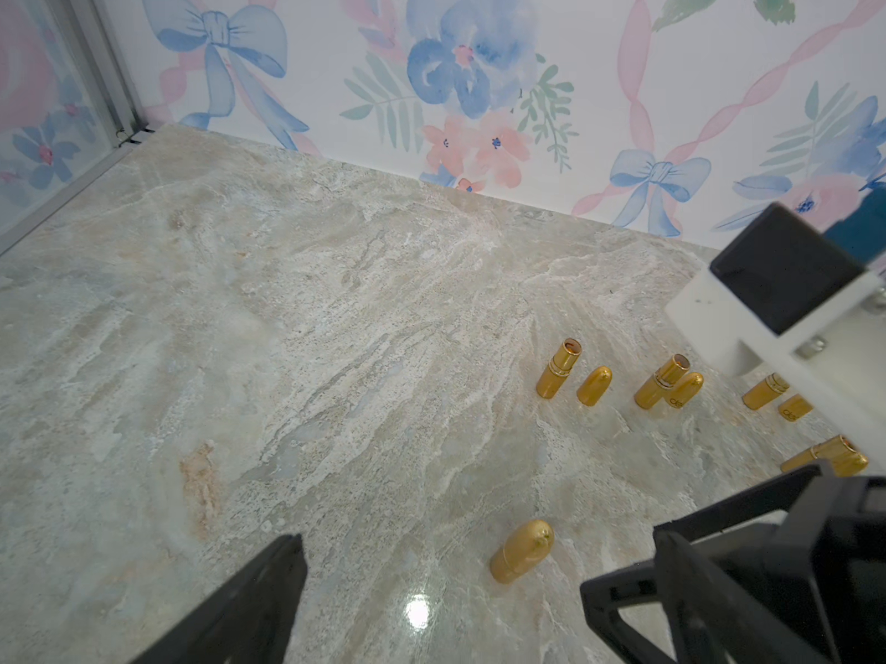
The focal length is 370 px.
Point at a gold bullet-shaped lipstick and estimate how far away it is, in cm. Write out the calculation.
Location: (597, 381)
Edges: (582, 402), (608, 368)
Size in pixels = sqrt((608 - 582)^2 + (402 - 368)^2) = 43 px
Real size: about 4.0 cm
Distance from the camera = focal length * real size / size in pixels = 370 * 4.0 / 43 = 34.4 cm
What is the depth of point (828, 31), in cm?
42.5
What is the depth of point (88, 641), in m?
0.178
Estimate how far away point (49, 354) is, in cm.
25.5
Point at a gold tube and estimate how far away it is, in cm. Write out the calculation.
Location: (556, 372)
Edges: (542, 396), (576, 339)
Size in pixels = sqrt((576 - 542)^2 + (396 - 339)^2) = 66 px
Real size: about 5.8 cm
Distance from the camera = focal length * real size / size in pixels = 370 * 5.8 / 66 = 32.5 cm
